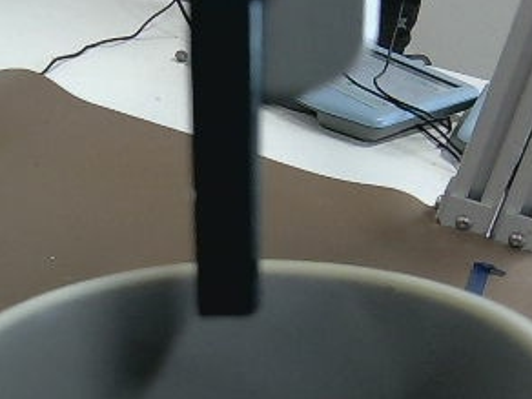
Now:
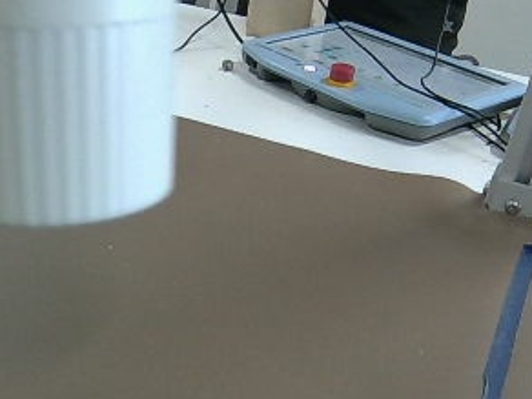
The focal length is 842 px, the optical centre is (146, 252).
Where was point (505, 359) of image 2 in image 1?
hidden
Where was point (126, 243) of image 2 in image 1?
[69, 252]
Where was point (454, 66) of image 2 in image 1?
[407, 66]
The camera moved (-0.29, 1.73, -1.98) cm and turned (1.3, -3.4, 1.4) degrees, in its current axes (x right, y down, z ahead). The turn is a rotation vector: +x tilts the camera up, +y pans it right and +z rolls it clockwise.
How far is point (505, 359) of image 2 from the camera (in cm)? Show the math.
Same point in image 1: hidden, so can't triangulate
Depth by eye ≈ 41.8 cm
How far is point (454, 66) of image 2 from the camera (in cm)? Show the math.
Same point in image 1: (407, 66)
Lens distortion: small
Corrected for the turn = (407, 66) rotated by (-1.3, 3.4, -1.4) degrees = (457, 75)
Parallax in y = 75 − 66 = 9 px, too small to triangulate
Depth by eye ≈ 106.5 cm
